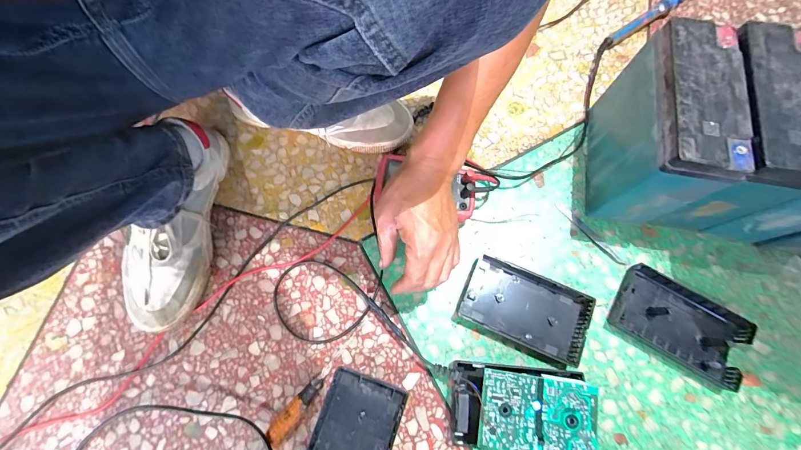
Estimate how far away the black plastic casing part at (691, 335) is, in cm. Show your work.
Endpoints: (611, 305), (742, 376)
Real span ≈ 18.5 cm
Span in pixels = √((742 - 611)² + (376 - 305)²) = 149 px
Focal length ≈ 340 px
Distance = focal length · real span / span in pixels = 340 · 18.5 / 149 = 42.2 cm
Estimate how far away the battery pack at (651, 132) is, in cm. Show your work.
Endpoints: (672, 19), (671, 213)
Real span ≈ 23.6 cm
Span in pixels = √((672 - 671)² + (213 - 19)²) = 194 px
Distance = focal length · real span / span in pixels = 340 · 23.6 / 194 = 41.4 cm
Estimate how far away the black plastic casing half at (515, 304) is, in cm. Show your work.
Endpoints: (464, 285), (585, 336)
Real span ≈ 16.6 cm
Span in pixels = √((585 - 464)² + (336 - 285)²) = 131 px
Distance = focal length · real span / span in pixels = 340 · 16.6 / 131 = 43.1 cm
